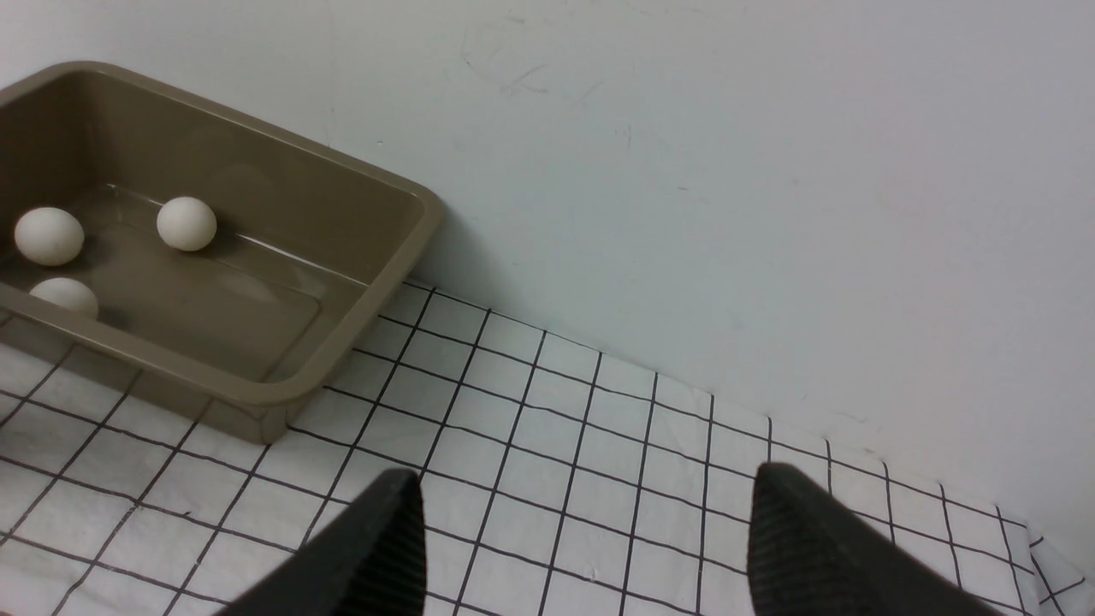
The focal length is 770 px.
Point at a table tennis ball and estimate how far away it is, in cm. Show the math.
Pixel: (47, 228)
Edge pixels: (49, 207), (49, 265)
Size in pixels = 265 - 207 = 58 px
Actual size ≈ 4.0 cm
Depth = focal length · actual size / size in pixels = 770 · 4.0 / 58 = 53.1 cm
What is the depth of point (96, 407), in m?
0.484
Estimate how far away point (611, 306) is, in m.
0.603
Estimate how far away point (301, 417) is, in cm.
51.6
